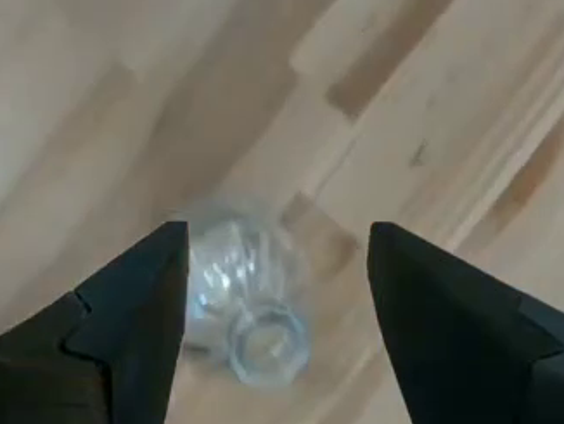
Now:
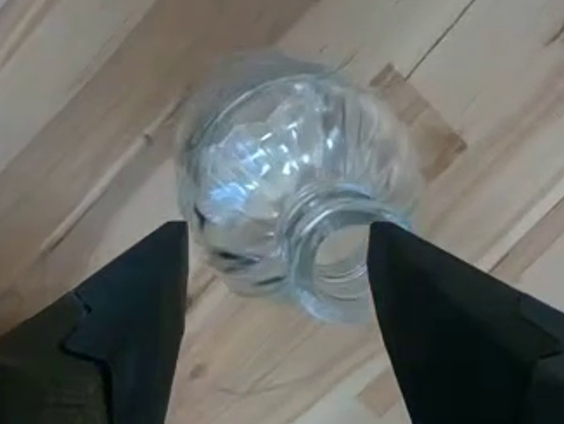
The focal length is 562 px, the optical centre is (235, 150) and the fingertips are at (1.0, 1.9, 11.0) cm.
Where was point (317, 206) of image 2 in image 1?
[246, 312]
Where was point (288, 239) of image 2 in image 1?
[229, 334]
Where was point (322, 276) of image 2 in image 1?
[254, 357]
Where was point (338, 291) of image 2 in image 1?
[266, 366]
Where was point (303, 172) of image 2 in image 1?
[236, 289]
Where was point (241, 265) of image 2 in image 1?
[201, 354]
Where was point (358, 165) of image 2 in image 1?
[270, 281]
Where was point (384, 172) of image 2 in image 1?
[288, 282]
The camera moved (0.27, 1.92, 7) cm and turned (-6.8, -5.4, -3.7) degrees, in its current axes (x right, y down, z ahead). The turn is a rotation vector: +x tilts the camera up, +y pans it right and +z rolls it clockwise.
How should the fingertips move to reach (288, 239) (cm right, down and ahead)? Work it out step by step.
In image 1: (229, 334)
Lens distortion: small
Without the rotation = (229, 334) rotated by (6.8, 5.4, 3.7) degrees = (272, 264)
Parallax in y = 264 - 239 = 25 px
Pixels from centre = 264 - 150 = 114 px
Depth = (focal length * move down - pixels from centre * move ahead) / parallax = (562 * 1.92 - 114 * 7) / 25 = (1079.04 - 798) / 25 = 281.04 / 25 = 11.2 cm
Right of the camera = (x - centre x) * depth / focal length = (288 - 235) * 11.2 / 562 = 1.1 cm
Down from the camera = (y - centre y) * depth / focal length = (239 - 150) * 11.2 / 562 = 1.8 cm
Offset = (right, down, depth) - fingertips = (1.1, 1.8, 11.2) - (1.0, 1.9, 11.0) = (0.1, -0.1, 0.2) cm
Between the fingers? yes
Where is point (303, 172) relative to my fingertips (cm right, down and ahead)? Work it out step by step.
In image 1: (236, 289)
Lens distortion: small
Without the rotation = (236, 289) rotated by (6.8, 5.4, 3.7) degrees = (282, 222)
Parallax in y = 222 - 172 = 50 px
Pixels from centre = 222 - 150 = 72 px
Depth = (focal length * move down - pixels from centre * move ahead) / parallax = (562 * 1.92 - 72 * 7) / 50 = (1079.04 - 504) / 50 = 575.04 / 50 = 11.5 cm
Right of the camera = (x - centre x) * depth / focal length = (303 - 235) * 11.5 / 562 = 1.4 cm
Down from the camera = (y - centre y) * depth / focal length = (172 - 150) * 11.5 / 562 = 0.5 cm
Offset = (right, down, depth) - fingertips = (1.4, 0.5, 11.5) - (1.0, 1.9, 11.0) = (0.4, -1.4, 0.5) cm
Between the fingers? maybe
